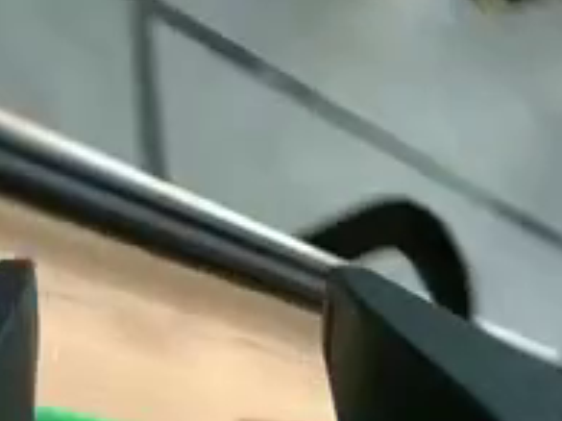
So how far away from us is the spot at (353, 61) in this picture in feet? Round it. Just the number.
9

How much extra depth does the spot at (338, 136) have over the spot at (128, 416) in feet? Round it. Just the number.
7

Camera distance of the spot at (546, 99) in feet? Round it. Just the number.
13

Looking at this photo, what's the depth of the spot at (554, 252) in feet? Round it. Just the number.
11

How far do you reckon the spot at (554, 252) is from the spot at (257, 136) in feet? Round it. Just the number.
5

